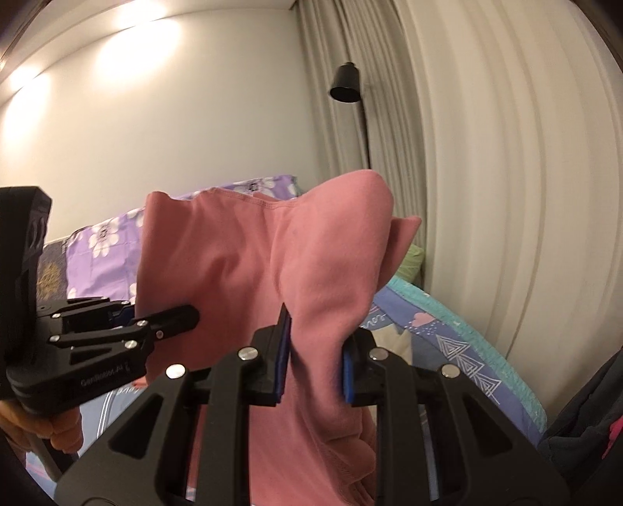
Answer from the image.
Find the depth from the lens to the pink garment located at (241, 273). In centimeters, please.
Close to 17.0 centimeters.

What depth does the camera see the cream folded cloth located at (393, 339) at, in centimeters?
Close to 35.7 centimeters.

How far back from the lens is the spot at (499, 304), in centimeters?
Around 55.4 centimeters.

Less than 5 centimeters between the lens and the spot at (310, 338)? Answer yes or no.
no

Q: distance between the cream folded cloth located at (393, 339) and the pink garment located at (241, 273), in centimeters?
Somewhere around 29.3 centimeters.

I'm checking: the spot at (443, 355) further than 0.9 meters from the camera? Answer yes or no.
no

